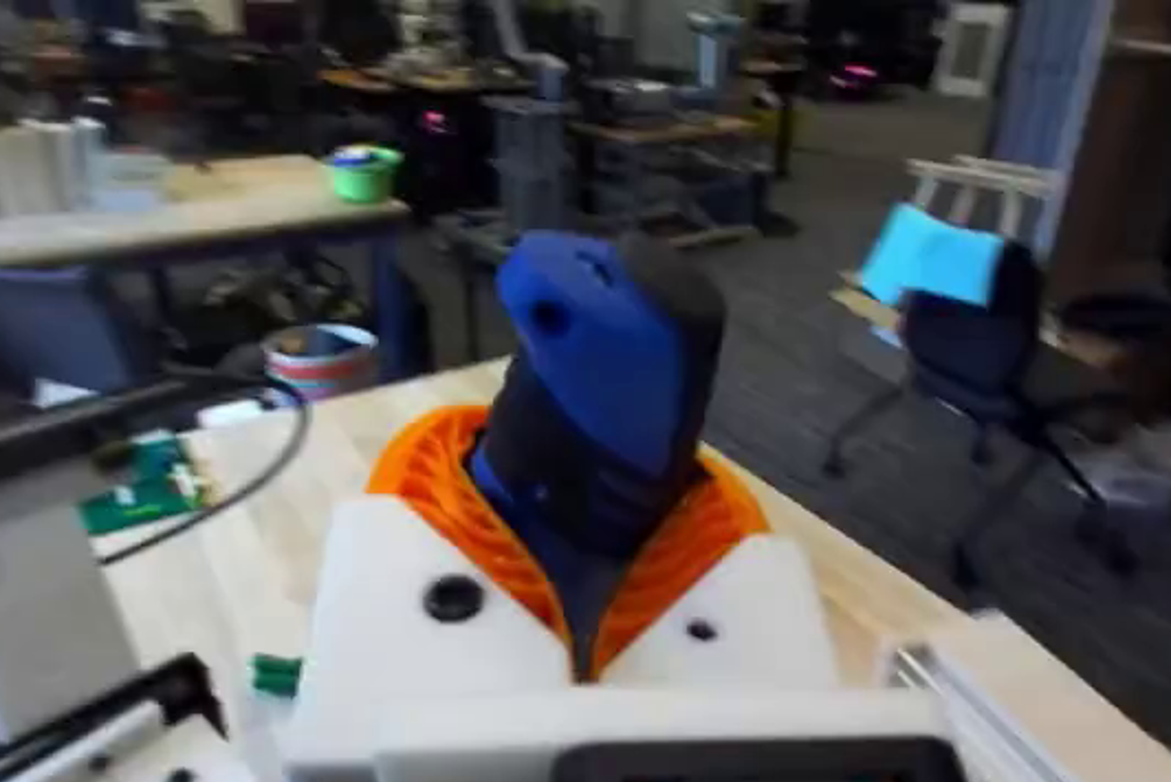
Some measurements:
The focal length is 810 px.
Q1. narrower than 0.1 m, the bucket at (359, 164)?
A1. no

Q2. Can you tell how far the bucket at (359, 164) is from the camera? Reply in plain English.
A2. The bucket at (359, 164) sits 2.42 m from the camera.

